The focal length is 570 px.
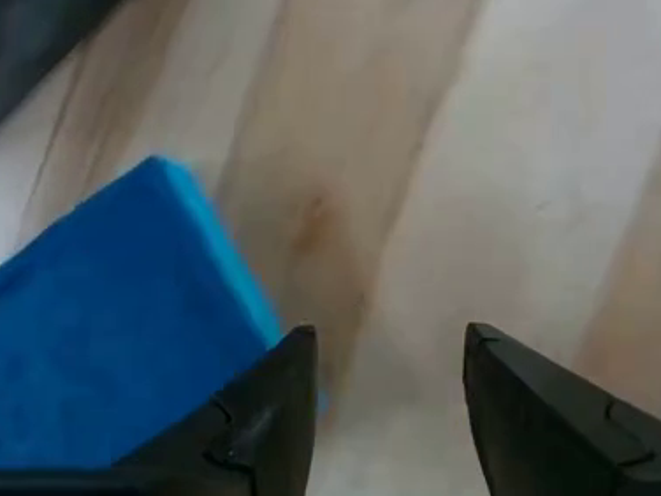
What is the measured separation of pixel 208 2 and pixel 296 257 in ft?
0.20

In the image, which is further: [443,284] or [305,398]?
[443,284]

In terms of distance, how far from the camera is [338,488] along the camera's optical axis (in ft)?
0.41

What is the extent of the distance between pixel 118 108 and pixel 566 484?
4.69 inches

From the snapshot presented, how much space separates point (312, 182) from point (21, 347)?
0.07 metres

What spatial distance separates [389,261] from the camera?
12.4 centimetres

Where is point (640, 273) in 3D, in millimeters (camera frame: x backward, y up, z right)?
(-116, -5, 64)

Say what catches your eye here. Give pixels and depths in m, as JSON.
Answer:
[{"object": "blue sponge", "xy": [37, 364], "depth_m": 0.118}]

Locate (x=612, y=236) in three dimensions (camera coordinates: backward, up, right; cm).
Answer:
(-11.7, 0.2, 5.9)

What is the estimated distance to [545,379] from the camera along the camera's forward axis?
0.262 feet

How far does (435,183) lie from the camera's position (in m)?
0.12

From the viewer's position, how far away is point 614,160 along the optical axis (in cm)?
11.7

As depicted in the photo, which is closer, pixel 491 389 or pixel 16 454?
pixel 491 389

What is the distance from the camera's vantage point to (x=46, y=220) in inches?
5.38

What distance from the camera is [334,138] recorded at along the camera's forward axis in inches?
4.95

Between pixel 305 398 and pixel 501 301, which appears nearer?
pixel 305 398

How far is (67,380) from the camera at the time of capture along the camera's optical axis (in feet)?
0.38

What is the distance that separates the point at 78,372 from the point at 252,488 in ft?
0.24
